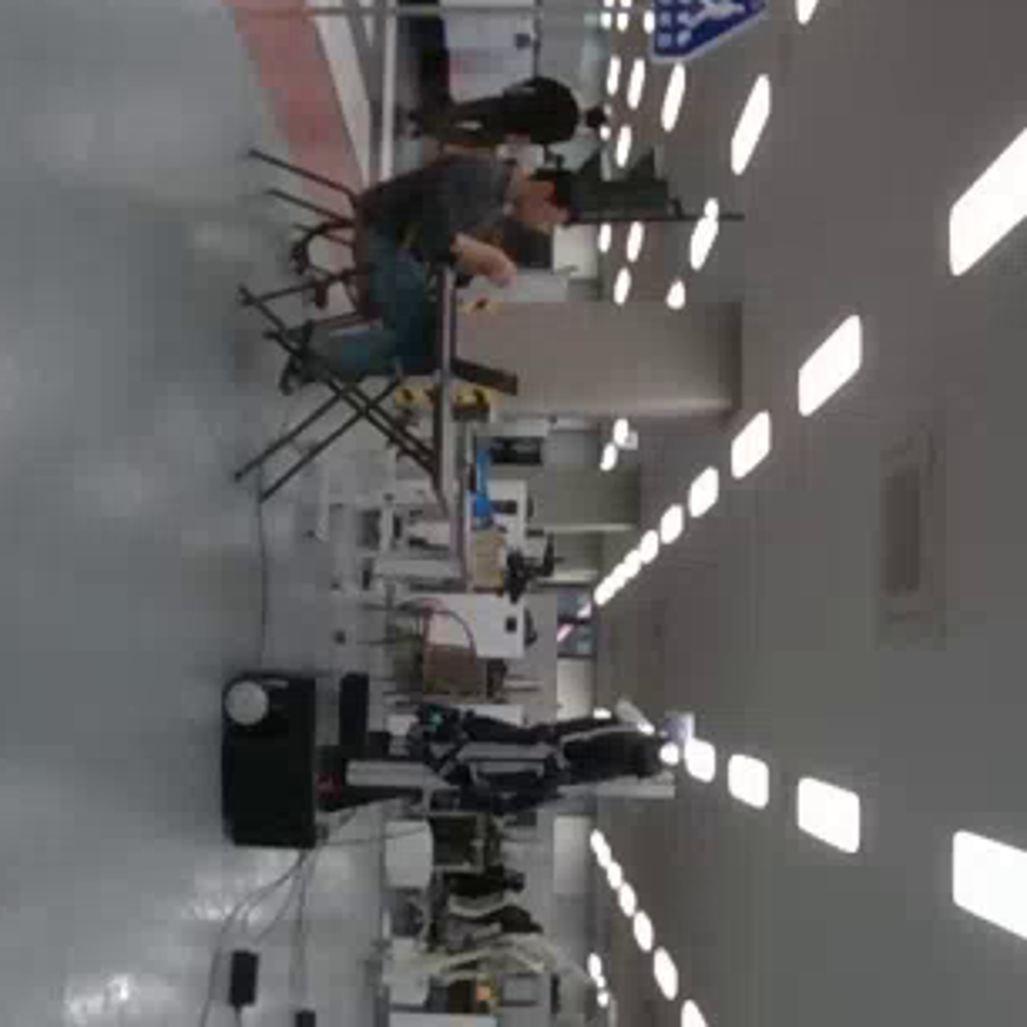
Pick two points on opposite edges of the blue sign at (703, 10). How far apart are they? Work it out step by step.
Real size ≈ 45.9 cm
Edges: (652, 10), (763, 10)
Size in the image = 763 - 652 = 111 px
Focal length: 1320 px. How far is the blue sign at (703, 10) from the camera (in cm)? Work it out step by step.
Depth = focal length * real size / size in the image = 1320 * 45.9 / 111 = 545.8 cm
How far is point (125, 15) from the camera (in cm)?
337.2
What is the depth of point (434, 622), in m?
8.579
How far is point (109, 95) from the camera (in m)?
3.254
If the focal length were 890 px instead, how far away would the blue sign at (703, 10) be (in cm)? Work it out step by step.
Depth = focal length * real size / size in the image = 890 * 45.9 / 111 = 368.0 cm
